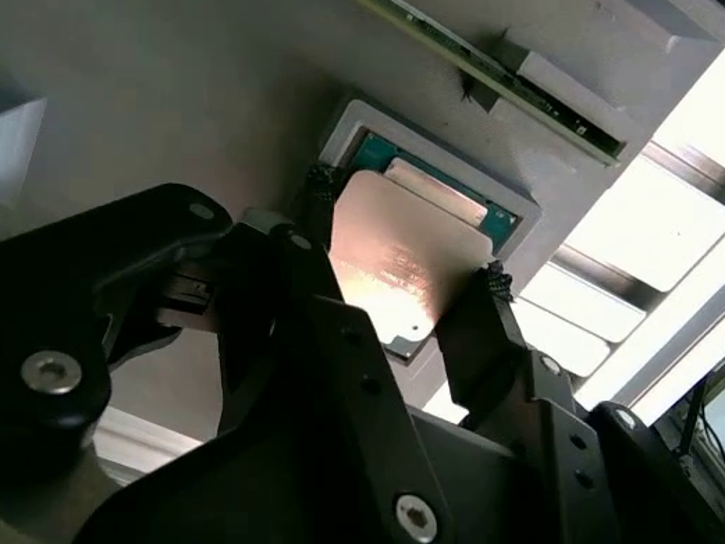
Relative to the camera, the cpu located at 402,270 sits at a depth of 6in.
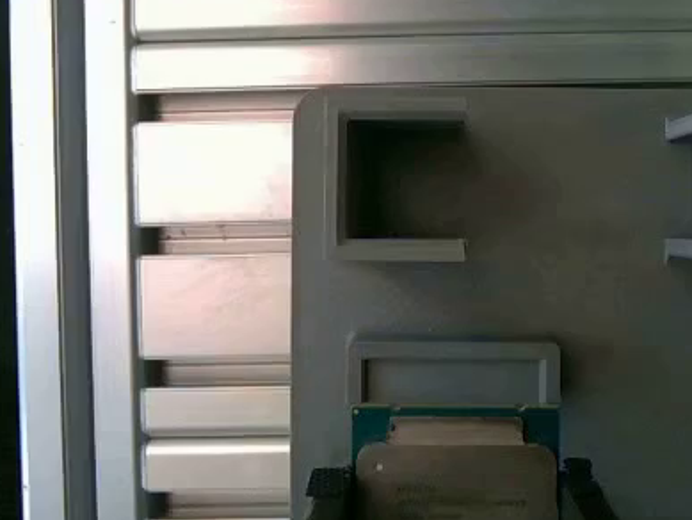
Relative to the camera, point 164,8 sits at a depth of 8in.
